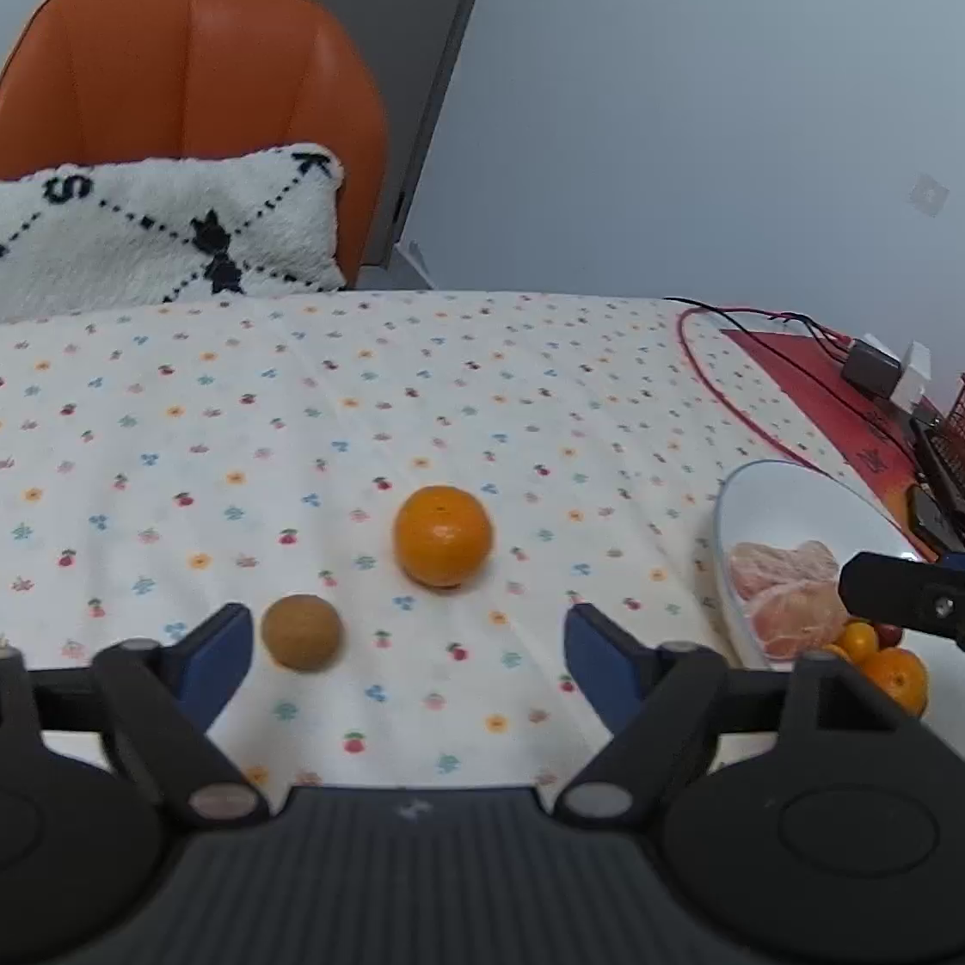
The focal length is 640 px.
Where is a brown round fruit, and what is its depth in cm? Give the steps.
Position in the image: (300, 632)
Edges: (302, 594), (302, 673)
Apparent span = 673 − 594 = 79 px
Actual span ≈ 2.7 cm
Distance from the camera = focal length × actual span / apparent span = 640 × 2.7 / 79 = 21.9 cm
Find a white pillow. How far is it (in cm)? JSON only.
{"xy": [128, 231], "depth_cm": 54.9}
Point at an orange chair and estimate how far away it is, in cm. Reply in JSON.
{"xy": [187, 113], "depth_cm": 64.7}
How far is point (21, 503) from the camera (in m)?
0.224
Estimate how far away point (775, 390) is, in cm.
49.4
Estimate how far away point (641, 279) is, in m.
1.207
